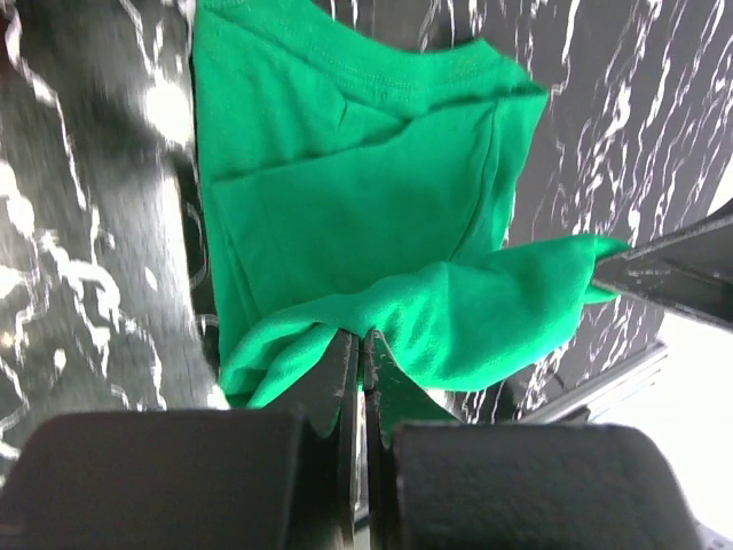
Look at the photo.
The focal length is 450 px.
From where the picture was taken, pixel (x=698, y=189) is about 525 millimeters away.
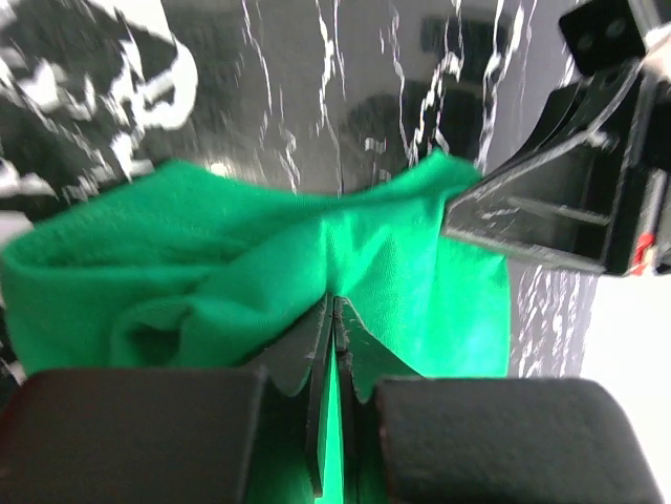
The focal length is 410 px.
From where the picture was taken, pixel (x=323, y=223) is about 135 millimeters away.
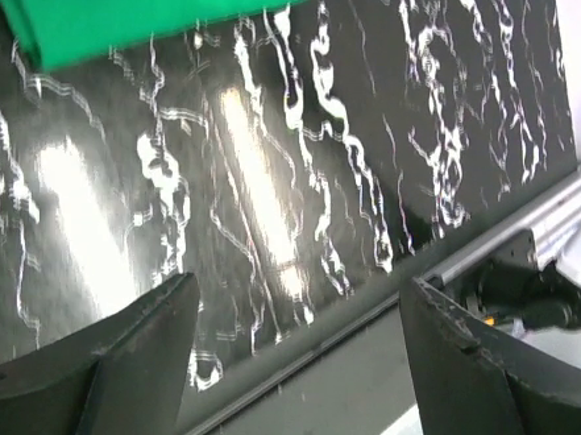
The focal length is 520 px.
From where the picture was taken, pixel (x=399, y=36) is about 503 millimeters away.
